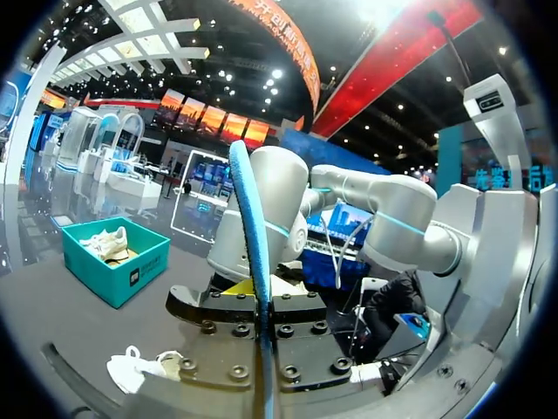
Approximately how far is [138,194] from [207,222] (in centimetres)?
223.9

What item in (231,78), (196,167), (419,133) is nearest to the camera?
(419,133)

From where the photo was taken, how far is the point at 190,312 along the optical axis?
0.19 meters

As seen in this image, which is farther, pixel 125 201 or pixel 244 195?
pixel 125 201

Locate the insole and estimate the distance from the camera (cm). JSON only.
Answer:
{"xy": [248, 219], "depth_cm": 8.3}

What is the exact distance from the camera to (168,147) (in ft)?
18.79

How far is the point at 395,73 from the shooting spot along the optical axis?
2.15 meters

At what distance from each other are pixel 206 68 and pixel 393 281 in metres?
6.93

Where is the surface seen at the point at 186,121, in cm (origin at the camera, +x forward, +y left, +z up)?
(577.5, 321.3, 323.4)

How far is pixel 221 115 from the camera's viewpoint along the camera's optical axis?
5974mm

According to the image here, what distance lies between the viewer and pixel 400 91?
297.1cm

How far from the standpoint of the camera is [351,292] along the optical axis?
2239mm

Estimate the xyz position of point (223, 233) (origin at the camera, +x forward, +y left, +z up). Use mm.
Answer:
(226, 62, -31)

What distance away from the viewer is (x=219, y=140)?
19.763 feet

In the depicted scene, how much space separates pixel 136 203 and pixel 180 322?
4864 millimetres

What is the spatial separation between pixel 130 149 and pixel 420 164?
1062.9 centimetres

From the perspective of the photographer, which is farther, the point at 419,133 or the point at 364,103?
the point at 419,133

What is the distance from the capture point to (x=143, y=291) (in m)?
0.47
